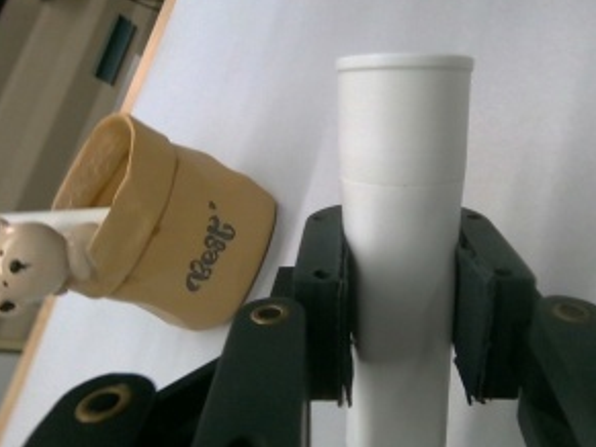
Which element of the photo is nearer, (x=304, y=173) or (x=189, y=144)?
(x=304, y=173)

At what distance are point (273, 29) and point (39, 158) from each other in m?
1.122

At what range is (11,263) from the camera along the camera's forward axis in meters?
0.157

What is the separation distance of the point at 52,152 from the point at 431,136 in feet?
4.391

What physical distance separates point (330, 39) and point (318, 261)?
0.198 m

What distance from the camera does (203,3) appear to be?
0.392 metres

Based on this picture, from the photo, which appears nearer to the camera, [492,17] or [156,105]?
[492,17]

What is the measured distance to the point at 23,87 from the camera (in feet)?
3.761

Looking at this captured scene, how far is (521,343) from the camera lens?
0.224 feet

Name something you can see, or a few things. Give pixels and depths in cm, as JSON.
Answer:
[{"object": "little tan cup", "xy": [168, 242], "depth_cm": 18.5}]

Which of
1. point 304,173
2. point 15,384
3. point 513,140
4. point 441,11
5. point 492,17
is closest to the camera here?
point 513,140

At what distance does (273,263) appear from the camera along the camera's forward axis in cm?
21.7

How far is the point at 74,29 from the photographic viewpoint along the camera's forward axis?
46.16 inches

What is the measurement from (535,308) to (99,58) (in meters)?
1.360

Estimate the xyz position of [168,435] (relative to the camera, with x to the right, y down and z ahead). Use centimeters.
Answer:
(-1.8, 2.9, 6.4)

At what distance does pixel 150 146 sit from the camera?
180 mm

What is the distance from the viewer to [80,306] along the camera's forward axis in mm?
360

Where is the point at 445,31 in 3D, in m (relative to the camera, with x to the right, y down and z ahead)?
(0.064, -0.084, 0.186)
